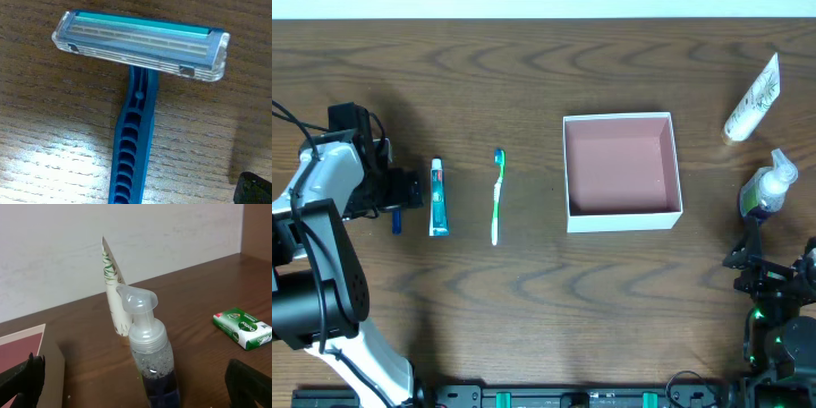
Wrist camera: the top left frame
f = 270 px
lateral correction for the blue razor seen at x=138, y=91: Right.
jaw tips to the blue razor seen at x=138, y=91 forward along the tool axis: 0.3 inches.
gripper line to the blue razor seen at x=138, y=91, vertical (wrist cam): 1.3 inches up.
